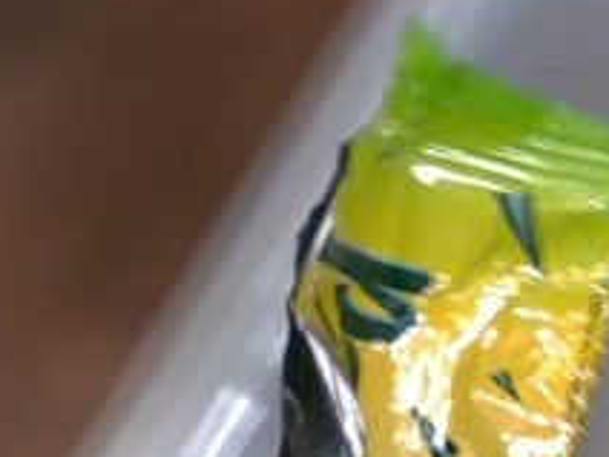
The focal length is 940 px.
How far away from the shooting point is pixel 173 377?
0.23m

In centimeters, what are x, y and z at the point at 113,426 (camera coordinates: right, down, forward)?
(-4.9, 5.1, 23.8)

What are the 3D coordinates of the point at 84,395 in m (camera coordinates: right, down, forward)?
(-0.057, 0.043, 0.239)

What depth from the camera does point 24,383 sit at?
24.0 cm

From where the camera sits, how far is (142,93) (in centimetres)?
23.9

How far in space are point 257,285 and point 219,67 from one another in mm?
55

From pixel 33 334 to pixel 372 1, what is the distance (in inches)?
4.70

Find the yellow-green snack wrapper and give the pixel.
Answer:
[486, 372]

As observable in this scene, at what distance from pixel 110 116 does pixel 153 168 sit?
0.66 inches

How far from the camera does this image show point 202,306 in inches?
9.28

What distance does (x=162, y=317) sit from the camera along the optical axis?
0.778ft

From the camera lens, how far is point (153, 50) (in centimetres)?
23.9

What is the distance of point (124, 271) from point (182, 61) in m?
0.05

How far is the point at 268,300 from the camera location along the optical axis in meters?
0.23

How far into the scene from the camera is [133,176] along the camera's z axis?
239 millimetres
